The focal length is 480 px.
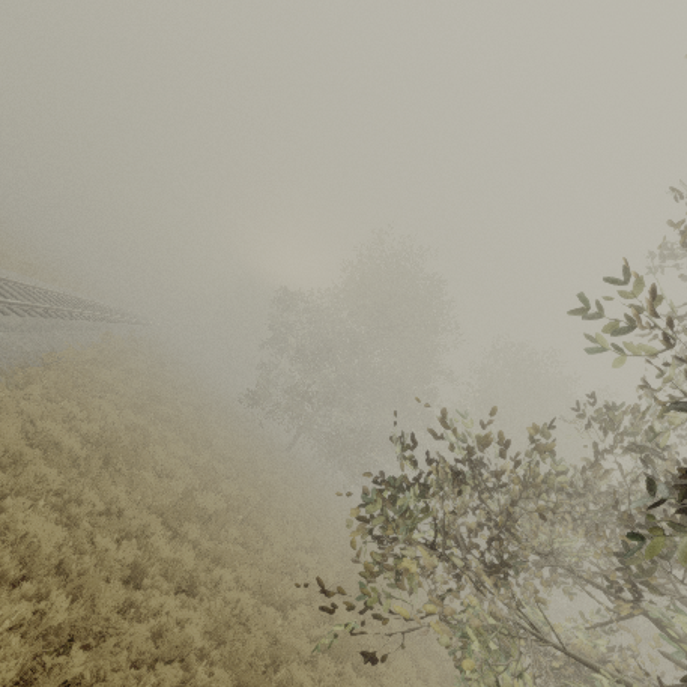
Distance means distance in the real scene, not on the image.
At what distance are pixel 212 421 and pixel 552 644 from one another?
2201cm

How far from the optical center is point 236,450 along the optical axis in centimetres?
2223

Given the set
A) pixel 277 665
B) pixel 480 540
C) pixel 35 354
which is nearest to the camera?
pixel 277 665

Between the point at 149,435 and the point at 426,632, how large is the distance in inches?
449

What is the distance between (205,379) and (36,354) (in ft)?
96.6

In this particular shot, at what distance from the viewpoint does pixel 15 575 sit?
5.66 m

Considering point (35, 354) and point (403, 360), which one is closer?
point (35, 354)

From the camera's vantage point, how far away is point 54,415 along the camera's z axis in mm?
10070

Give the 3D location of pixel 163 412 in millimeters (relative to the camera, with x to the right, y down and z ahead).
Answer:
(-6952, 2769, 18579)

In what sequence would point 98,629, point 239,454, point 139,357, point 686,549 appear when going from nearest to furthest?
point 686,549, point 98,629, point 239,454, point 139,357

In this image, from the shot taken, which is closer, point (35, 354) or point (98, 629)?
point (98, 629)

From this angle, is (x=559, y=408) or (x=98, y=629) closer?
(x=98, y=629)

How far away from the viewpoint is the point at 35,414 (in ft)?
33.2

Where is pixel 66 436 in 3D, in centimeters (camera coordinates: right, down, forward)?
(-545, 189, 949)

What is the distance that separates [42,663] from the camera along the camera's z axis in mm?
4917

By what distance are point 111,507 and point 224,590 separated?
2.62 meters

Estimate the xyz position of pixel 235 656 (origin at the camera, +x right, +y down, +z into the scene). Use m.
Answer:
(-1.61, 4.67, 6.71)

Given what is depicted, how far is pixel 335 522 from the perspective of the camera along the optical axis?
72.9ft

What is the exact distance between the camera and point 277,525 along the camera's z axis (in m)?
14.5

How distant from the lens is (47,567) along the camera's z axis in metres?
5.95

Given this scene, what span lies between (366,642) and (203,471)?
6891 mm
